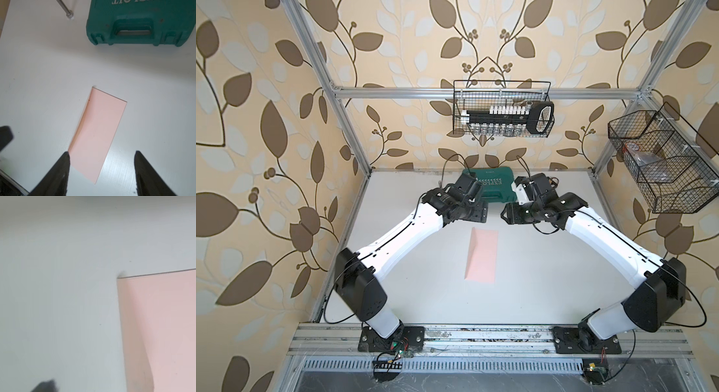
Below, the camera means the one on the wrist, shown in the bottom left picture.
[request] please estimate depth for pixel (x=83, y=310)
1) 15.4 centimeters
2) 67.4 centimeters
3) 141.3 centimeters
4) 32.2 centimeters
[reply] 4
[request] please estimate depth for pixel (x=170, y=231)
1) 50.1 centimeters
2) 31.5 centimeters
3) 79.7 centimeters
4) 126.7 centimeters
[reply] 2
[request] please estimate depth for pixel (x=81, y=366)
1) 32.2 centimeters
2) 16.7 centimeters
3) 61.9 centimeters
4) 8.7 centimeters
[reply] 1
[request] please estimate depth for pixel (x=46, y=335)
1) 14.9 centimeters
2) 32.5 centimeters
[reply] 2
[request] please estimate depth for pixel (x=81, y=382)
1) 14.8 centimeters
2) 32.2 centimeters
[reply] 2
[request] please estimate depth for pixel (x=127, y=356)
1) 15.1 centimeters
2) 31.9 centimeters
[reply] 2
